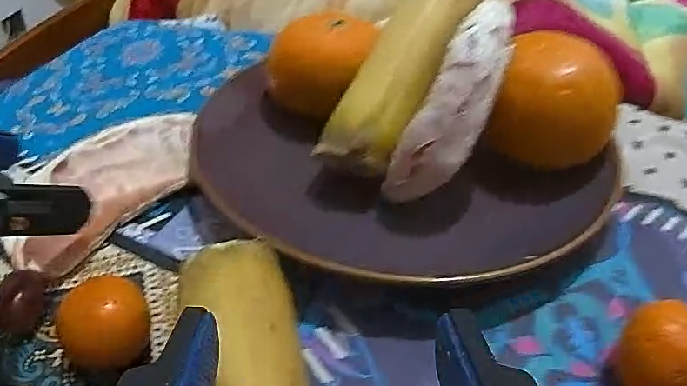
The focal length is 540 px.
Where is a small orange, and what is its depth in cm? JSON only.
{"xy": [316, 54], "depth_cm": 24.2}
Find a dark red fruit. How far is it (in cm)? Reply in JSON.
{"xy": [22, 297], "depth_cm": 17.1}
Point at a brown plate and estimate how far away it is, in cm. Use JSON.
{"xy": [504, 218], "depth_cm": 20.8}
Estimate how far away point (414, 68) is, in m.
0.212
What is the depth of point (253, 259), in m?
0.163
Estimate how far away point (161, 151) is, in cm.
23.7
